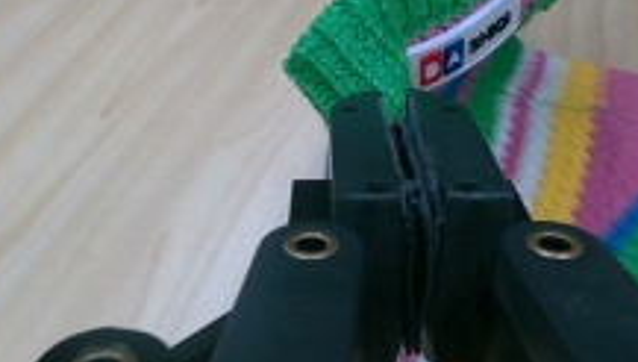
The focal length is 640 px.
When you look at this photo, can you tell me which of the two, pixel (51, 301) or the small white label, is positioned farther away from the camera that took it? Answer "N/A" if you can't see it.
Pixel (51, 301)
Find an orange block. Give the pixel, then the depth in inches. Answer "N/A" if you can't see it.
N/A
Measure the straight-line distance from pixel (498, 334) to pixel (407, 231).
About 0.7 inches
